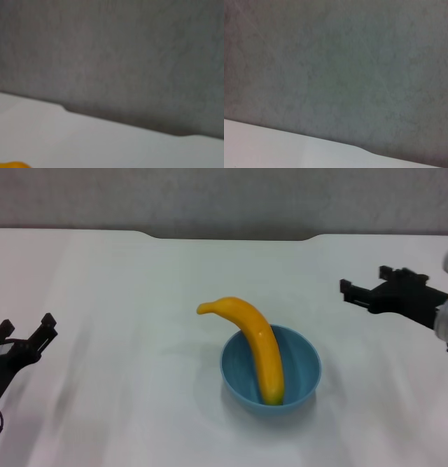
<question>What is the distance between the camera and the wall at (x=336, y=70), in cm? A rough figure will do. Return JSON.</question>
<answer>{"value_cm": 56}</answer>
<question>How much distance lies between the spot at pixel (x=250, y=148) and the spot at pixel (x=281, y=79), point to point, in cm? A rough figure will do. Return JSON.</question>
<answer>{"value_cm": 18}</answer>
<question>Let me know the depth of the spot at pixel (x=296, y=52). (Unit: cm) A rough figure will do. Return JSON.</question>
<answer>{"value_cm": 54}</answer>
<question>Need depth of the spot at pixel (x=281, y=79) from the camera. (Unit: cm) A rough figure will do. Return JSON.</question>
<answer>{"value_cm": 55}</answer>
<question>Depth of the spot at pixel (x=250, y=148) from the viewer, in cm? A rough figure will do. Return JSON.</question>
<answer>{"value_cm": 45}</answer>
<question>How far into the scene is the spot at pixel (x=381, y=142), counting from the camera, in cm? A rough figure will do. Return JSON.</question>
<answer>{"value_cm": 60}</answer>
